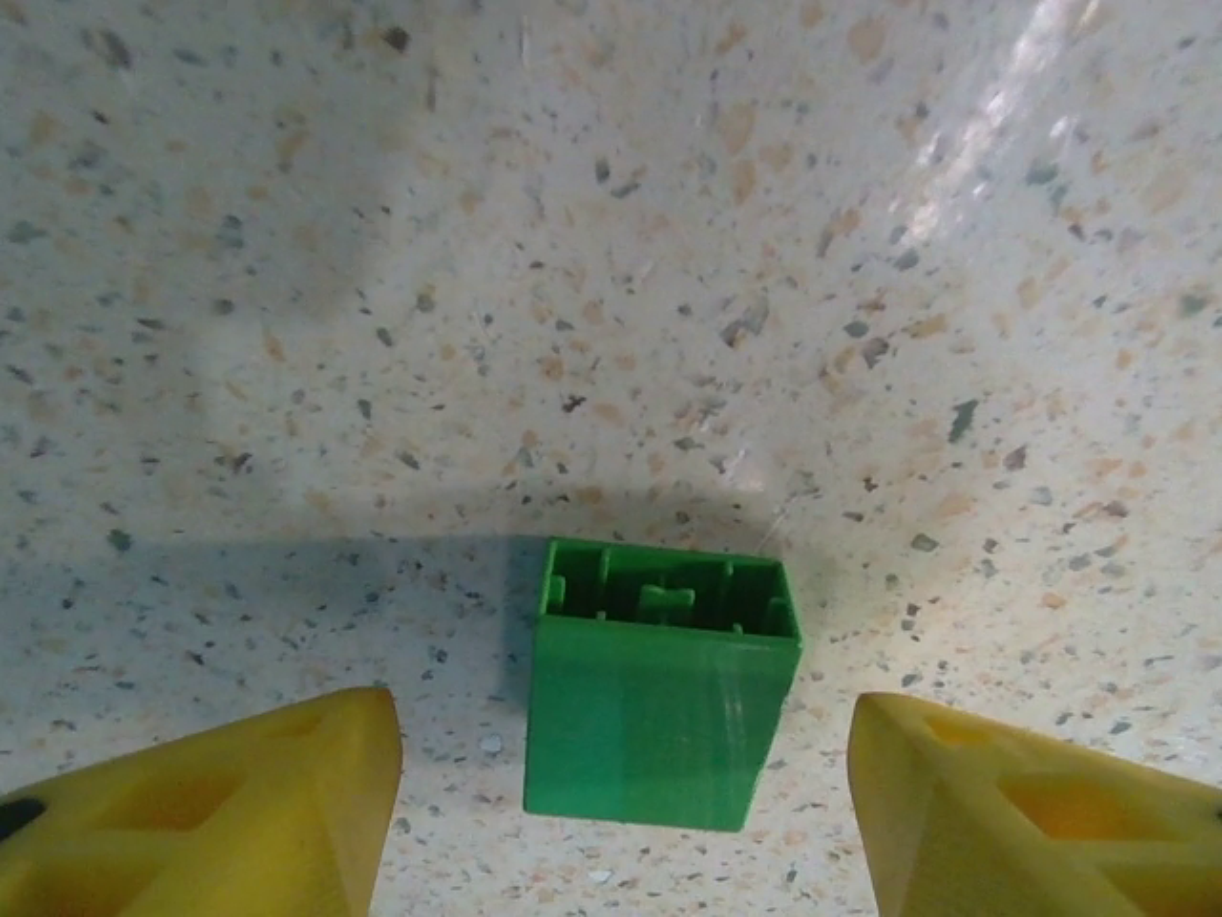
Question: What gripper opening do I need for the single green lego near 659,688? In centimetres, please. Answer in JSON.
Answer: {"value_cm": 3.1}

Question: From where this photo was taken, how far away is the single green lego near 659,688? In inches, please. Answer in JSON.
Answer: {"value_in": 3.5}

